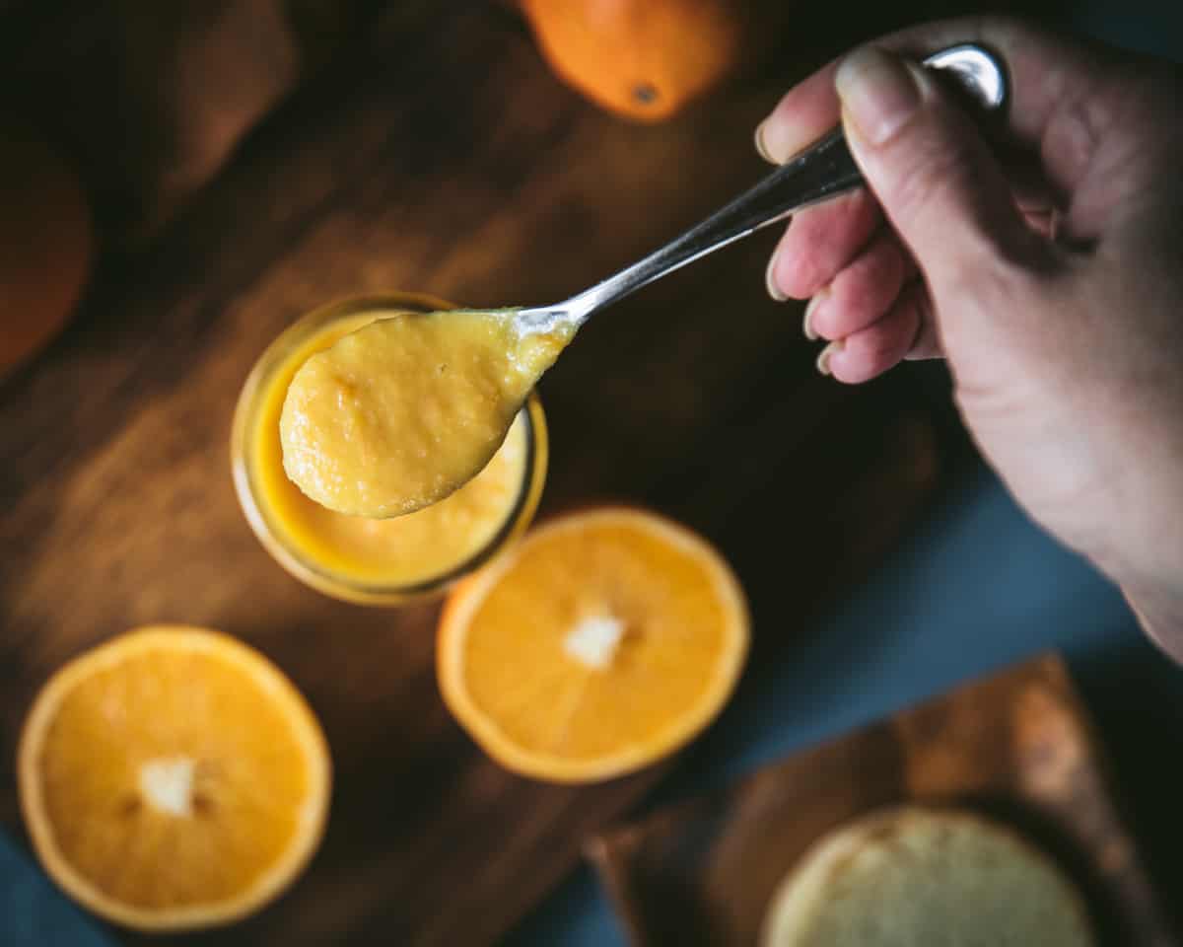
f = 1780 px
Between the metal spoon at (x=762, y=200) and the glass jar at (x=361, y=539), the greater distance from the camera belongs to the glass jar.
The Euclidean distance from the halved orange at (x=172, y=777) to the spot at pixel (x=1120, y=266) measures 23.1 centimeters.
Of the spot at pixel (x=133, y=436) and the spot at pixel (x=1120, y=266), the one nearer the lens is the spot at pixel (x=1120, y=266).
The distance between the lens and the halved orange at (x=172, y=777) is 39.9 centimeters.
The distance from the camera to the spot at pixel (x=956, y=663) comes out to 47.6 centimeters.
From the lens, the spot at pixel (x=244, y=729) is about 40.0 centimeters away.
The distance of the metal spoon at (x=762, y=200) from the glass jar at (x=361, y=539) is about 11.5 centimeters.
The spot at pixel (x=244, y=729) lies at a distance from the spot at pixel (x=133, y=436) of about 7.0 centimeters.
